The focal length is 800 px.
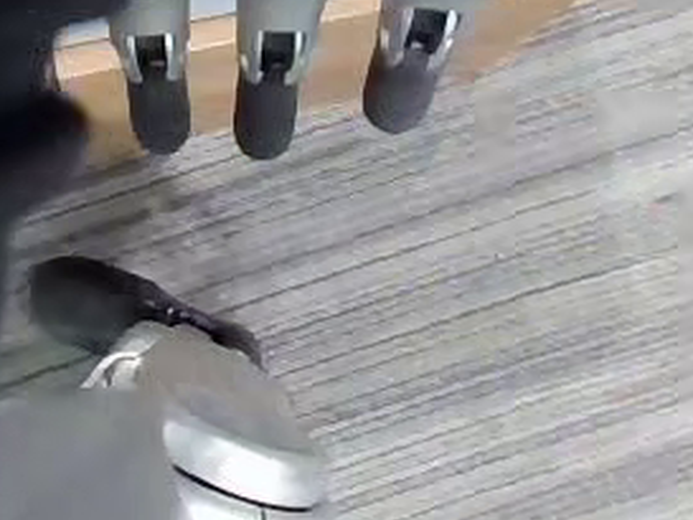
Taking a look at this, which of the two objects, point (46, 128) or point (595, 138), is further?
point (595, 138)

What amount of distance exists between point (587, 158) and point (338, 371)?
0.25 metres

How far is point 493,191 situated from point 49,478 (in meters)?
0.50

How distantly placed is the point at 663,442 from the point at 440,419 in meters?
0.16

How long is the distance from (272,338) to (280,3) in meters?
0.46

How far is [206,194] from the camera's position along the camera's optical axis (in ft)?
1.99

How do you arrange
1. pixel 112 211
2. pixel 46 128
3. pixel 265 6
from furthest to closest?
pixel 112 211 > pixel 265 6 > pixel 46 128

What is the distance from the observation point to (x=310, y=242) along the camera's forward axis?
2.031 ft

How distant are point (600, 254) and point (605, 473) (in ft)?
0.53

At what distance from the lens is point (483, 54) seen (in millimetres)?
616

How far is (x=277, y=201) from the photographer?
61.6cm

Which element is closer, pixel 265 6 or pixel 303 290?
pixel 265 6

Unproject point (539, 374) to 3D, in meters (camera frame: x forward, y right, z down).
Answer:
(0.653, 0.137, 0.086)

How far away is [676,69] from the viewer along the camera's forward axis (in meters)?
0.68

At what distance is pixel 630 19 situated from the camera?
0.68m

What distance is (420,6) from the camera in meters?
0.16

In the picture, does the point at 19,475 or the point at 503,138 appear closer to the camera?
the point at 19,475

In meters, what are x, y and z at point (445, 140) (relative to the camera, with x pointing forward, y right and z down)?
(0.645, 0.071, -0.091)

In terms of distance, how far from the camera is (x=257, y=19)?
17.3 centimetres

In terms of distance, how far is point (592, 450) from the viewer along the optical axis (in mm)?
657

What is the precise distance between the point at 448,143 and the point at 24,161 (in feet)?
1.94

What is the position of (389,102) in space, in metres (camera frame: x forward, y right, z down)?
(0.202, 0.010, -0.038)

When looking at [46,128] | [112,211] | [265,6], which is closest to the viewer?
[46,128]
